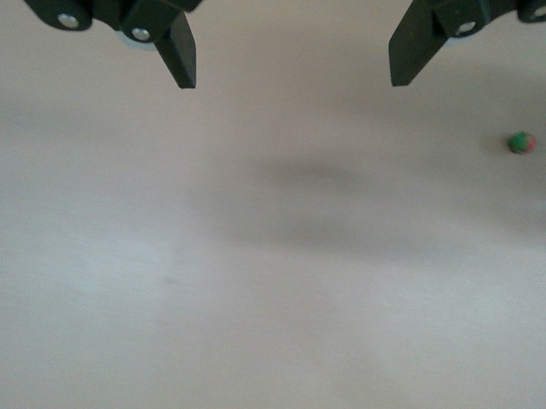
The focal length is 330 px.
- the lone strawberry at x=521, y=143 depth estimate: 48.5 cm
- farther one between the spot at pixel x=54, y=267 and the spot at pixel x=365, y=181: The spot at pixel x=365, y=181
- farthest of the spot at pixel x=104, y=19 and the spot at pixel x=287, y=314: The spot at pixel x=287, y=314
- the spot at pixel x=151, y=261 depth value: 39.4 cm
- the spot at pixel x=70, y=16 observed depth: 9.2 cm
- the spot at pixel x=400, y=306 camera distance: 43.1 cm
